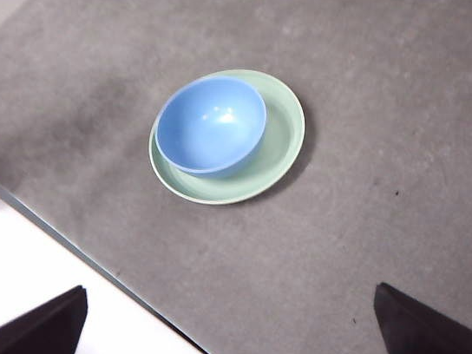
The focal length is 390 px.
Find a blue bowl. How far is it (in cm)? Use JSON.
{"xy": [213, 121], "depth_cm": 51.0}
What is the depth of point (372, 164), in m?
0.451
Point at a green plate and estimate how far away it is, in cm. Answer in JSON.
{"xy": [285, 132], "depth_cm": 48.6}
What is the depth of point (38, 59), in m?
0.666
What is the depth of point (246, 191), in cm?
46.1
